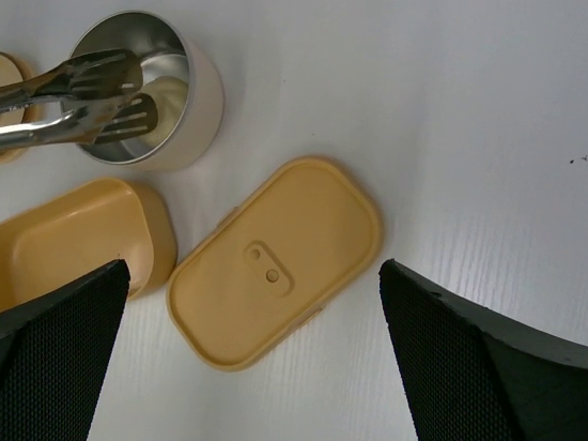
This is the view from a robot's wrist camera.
hand lateral shift for the steel bowl at x=168, y=54 ... left by 7.5cm
forward gap from the jaw tips along the approach axis to the steel bowl at x=168, y=54 ... 24.8cm
